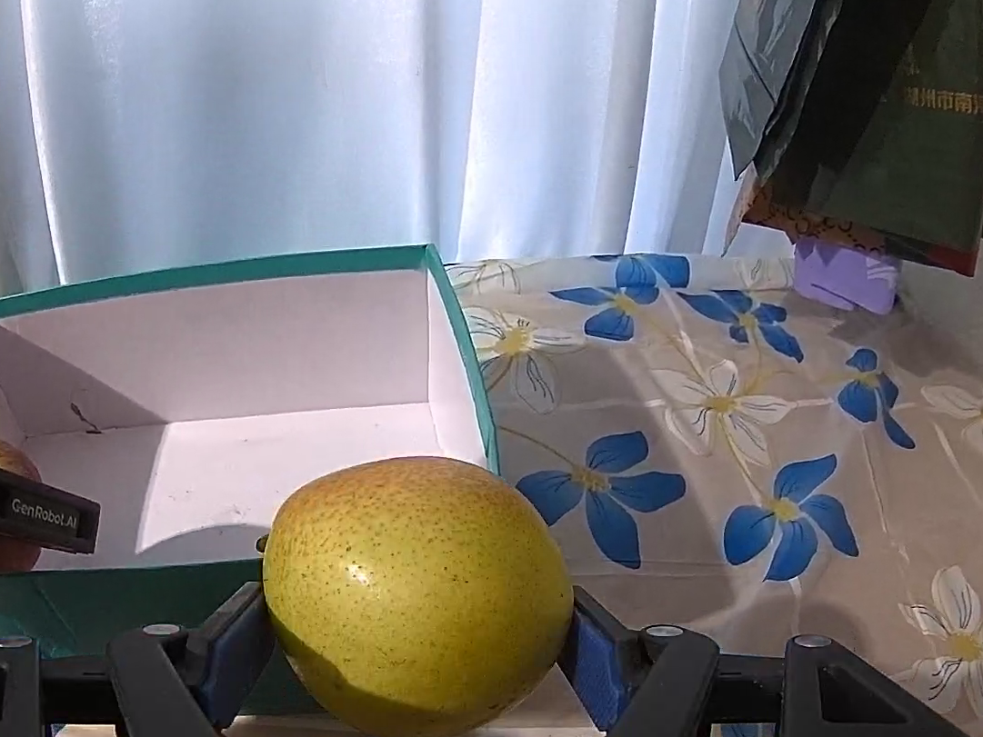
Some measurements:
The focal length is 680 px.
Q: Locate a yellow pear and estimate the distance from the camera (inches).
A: column 417, row 597, 4.2 inches
